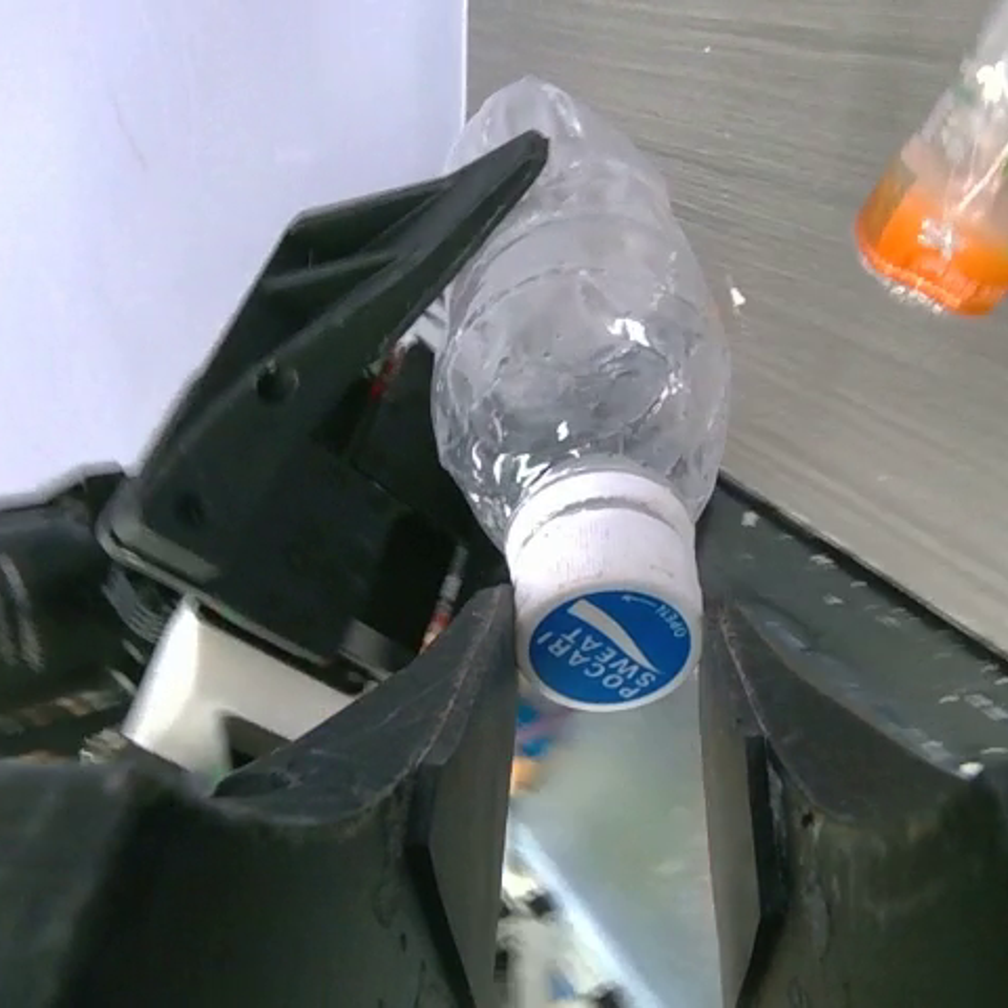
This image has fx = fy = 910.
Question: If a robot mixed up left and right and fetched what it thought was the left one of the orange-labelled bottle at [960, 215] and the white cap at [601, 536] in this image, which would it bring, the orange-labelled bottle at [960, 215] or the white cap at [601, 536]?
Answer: The orange-labelled bottle

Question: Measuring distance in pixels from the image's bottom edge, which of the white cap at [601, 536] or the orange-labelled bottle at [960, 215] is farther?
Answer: The orange-labelled bottle

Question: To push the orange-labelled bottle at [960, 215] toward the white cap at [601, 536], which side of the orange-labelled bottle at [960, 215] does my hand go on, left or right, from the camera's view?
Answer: Right

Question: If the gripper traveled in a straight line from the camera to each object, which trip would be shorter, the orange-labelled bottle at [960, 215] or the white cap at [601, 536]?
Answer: The white cap

